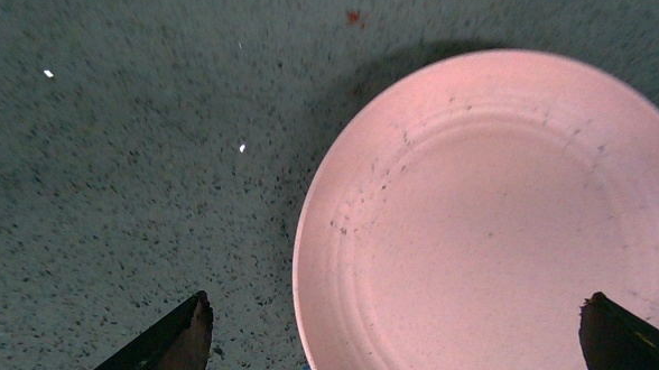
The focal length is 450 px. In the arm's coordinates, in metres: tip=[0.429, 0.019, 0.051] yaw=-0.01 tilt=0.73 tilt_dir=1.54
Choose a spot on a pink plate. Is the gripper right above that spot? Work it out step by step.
Pink plate: pixel (501, 265)
Where the gripper would land: (360, 310)
Error right in the image: about 0.076 m
Error up in the image: about 0.026 m
Image right, in the arm's axes = (cos(yaw), sin(yaw)) = (cos(-0.01), sin(-0.01)) = (1.000, -0.010)
Image up, in the arm's axes = (-sin(yaw), cos(yaw)) = (0.010, 1.000)
Move = error right * image right + error up * image up = 0.076 * (1.000, -0.010) + 0.026 * (0.010, 1.000) = (0.076, 0.025) m
Target = tip + move = (0.429, 0.019) + (0.076, 0.025) = (0.505, 0.044) m
Length of the move = sqrt(0.076^2 + 0.025^2) = 0.080 m
Lined up (within 0.02 m)? 0.080 >= 0.02, so no
